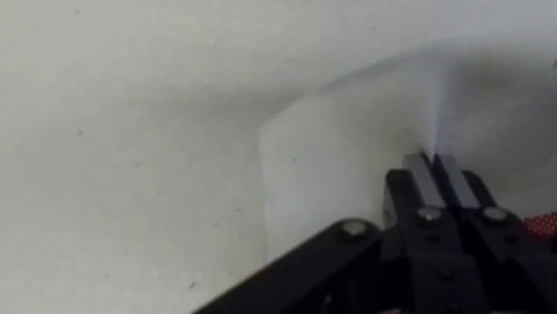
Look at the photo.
[INFO] the spot at (26, 291) or the spot at (504, 123) farther away: The spot at (26, 291)
[INFO] the spot at (242, 6) or the spot at (538, 86) farther away: The spot at (242, 6)
[INFO] the spot at (90, 77) or the spot at (448, 204) farther away: The spot at (90, 77)
[INFO] straight-line distance the spot at (448, 204) to the spot at (504, 123): 5.7 centimeters
[INFO] the spot at (3, 12) depth value: 23.1 centimeters
[INFO] distance between the spot at (26, 291) and the spot at (3, 12): 11.4 centimeters
